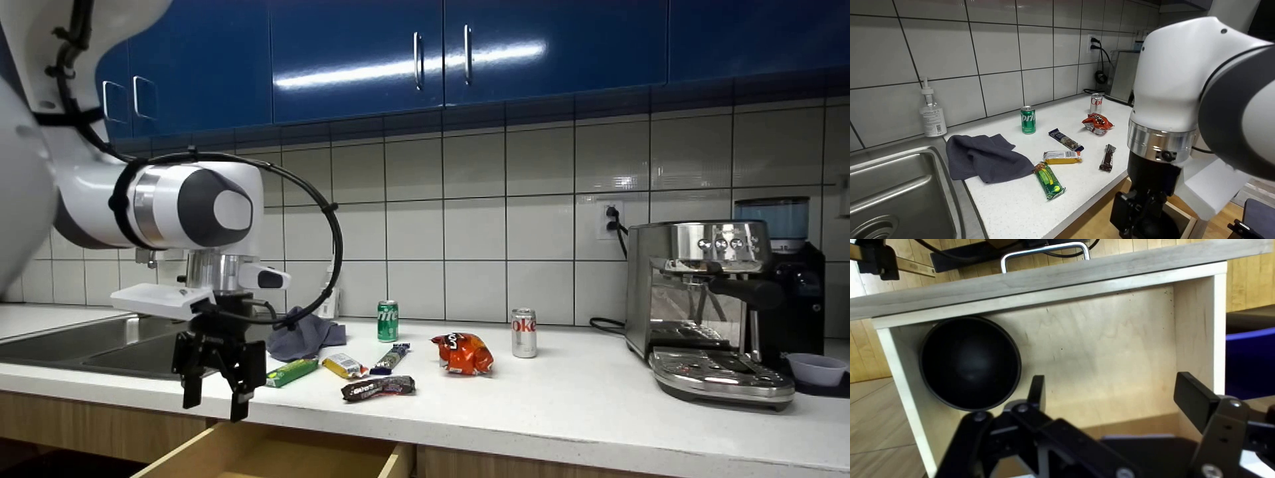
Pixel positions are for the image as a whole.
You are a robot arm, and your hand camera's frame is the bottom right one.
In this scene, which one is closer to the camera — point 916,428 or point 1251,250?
point 1251,250

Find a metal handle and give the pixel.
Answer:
[1046, 249]

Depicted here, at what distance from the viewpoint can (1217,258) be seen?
231mm

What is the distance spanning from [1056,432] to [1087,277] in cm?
17.4

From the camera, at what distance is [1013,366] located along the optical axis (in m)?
0.30

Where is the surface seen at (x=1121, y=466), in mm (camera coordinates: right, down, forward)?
(16, 32, 71)

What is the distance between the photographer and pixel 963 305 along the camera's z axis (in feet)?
0.81

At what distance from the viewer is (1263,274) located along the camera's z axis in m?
1.03

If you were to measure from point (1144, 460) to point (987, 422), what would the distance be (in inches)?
2.50

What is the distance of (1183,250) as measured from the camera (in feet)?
0.74

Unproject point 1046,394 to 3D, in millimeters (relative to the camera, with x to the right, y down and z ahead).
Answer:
(-27, 60, 373)

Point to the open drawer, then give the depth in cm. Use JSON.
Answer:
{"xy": [1109, 355], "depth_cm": 36.1}

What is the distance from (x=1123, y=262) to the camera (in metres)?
0.23

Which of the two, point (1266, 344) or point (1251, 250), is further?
point (1266, 344)

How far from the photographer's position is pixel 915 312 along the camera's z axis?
24.7 centimetres

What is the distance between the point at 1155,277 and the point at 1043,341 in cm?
17.3

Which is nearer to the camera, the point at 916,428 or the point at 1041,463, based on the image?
the point at 1041,463

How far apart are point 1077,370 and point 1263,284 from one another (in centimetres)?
112.1

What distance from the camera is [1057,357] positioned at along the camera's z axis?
14.14 inches

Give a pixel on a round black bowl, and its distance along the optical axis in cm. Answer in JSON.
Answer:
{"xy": [971, 362], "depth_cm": 34.2}
